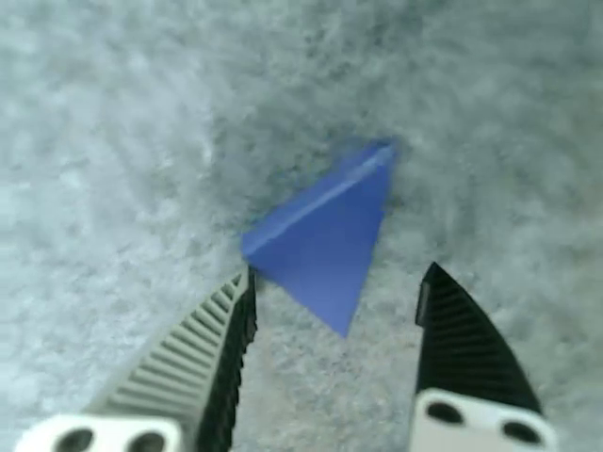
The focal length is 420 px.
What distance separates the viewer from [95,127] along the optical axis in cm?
9.7

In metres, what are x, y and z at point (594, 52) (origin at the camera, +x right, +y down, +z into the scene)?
(0.067, -0.040, 0.097)

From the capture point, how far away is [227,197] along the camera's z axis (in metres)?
0.11

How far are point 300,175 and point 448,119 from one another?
3.9 cm

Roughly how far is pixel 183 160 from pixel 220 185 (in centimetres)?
1.1

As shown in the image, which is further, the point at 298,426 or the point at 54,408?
the point at 298,426

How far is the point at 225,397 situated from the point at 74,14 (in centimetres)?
8.2

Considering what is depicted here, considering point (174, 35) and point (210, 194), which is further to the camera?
point (210, 194)

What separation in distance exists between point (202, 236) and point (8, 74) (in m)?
0.06

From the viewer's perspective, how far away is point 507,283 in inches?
5.47

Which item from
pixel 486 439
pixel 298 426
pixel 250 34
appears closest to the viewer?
pixel 486 439

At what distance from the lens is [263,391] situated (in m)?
0.16

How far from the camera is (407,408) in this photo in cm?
17.8

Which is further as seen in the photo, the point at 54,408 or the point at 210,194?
the point at 54,408

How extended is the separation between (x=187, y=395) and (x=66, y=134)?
0.210 feet

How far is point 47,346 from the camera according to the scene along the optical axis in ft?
0.45

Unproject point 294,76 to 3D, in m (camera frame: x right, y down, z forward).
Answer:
(-0.001, -0.033, 0.094)

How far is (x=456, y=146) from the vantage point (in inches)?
4.24

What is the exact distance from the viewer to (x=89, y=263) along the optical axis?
118 millimetres

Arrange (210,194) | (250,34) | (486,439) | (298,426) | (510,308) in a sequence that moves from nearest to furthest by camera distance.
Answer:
(486,439)
(250,34)
(210,194)
(510,308)
(298,426)

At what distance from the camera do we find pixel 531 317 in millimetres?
150

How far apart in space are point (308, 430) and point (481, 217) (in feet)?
0.39

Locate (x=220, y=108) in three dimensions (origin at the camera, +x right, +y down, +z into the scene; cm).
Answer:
(-1.8, -2.7, 9.7)
